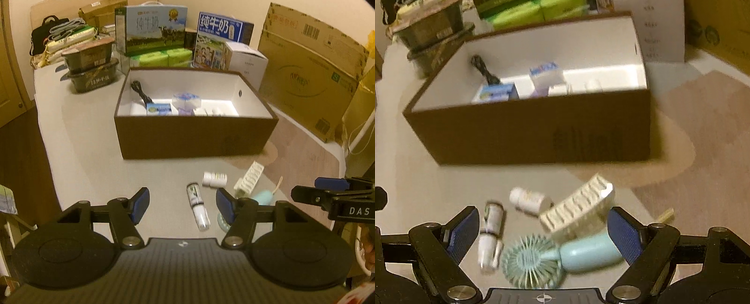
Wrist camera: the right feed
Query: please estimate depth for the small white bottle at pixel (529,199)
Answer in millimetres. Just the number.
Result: 336
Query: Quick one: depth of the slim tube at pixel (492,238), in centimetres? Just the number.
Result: 32
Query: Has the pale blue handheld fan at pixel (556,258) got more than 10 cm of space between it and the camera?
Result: Yes
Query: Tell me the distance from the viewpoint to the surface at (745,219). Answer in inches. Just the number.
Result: 11
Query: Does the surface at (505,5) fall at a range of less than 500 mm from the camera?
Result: No
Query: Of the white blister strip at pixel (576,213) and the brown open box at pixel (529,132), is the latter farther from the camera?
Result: Yes
